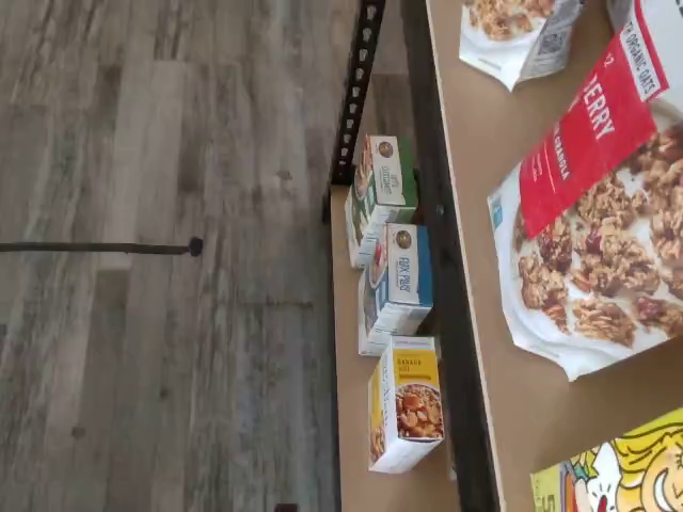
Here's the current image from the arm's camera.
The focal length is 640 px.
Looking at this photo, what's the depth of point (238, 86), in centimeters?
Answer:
137.2
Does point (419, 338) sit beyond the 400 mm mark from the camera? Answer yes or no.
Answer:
yes
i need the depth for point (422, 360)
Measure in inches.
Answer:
32.5
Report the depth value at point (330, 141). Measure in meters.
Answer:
1.332
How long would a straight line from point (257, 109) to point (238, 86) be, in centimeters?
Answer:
7.3
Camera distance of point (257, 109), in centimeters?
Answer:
134.8
